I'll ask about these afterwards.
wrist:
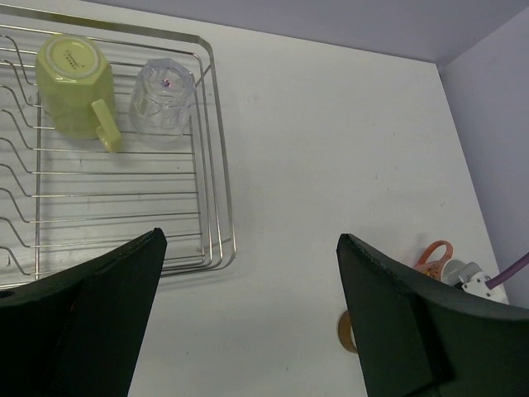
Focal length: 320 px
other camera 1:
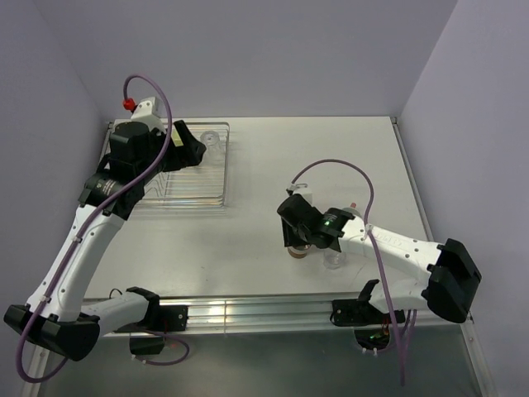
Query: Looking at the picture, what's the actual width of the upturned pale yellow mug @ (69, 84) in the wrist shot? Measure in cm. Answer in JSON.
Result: {"answer_cm": 7.6}
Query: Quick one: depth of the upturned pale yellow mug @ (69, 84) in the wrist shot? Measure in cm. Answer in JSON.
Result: {"answer_cm": 32.1}
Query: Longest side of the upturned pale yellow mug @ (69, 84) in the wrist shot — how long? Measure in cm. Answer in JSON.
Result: {"answer_cm": 12.2}
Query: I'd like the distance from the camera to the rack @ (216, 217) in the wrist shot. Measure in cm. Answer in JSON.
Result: {"answer_cm": 48.4}
